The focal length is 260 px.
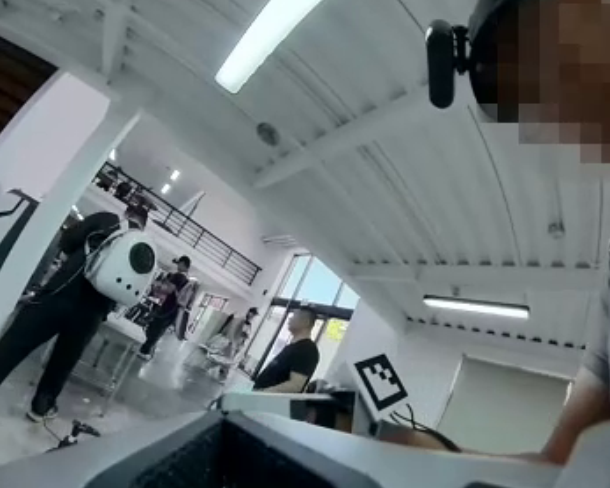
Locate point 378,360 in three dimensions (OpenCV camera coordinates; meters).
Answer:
(0.085, 0.123, 0.281)

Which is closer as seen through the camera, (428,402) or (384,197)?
(384,197)

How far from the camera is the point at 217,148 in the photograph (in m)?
2.694

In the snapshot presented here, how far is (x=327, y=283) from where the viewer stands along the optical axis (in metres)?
5.583

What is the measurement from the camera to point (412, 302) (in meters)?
4.273

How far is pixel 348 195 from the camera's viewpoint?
2.561 meters

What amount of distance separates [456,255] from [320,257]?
5.214 ft

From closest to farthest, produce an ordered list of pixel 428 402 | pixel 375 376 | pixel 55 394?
pixel 375 376 → pixel 55 394 → pixel 428 402

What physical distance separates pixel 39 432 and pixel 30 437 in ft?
0.325

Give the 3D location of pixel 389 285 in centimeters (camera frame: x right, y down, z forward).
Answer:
(128.5, 59.6, 412.7)

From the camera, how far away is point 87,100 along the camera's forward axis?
7.496ft

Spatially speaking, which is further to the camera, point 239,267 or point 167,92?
point 239,267

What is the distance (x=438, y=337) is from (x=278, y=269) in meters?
3.168

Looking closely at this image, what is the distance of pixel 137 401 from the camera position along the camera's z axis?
6.706 ft

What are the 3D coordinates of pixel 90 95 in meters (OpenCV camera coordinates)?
(-2.326, -1.901, 2.294)

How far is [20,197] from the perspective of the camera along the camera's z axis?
164.7 centimetres

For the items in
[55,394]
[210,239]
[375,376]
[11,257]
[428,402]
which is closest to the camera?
[375,376]

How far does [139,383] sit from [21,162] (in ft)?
9.033

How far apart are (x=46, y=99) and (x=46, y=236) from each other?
1.510 meters

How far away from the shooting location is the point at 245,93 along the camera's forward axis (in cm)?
207.3

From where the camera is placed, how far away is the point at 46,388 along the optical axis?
0.957 m

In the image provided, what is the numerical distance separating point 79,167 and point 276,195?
6.909ft

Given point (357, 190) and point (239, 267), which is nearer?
point (357, 190)
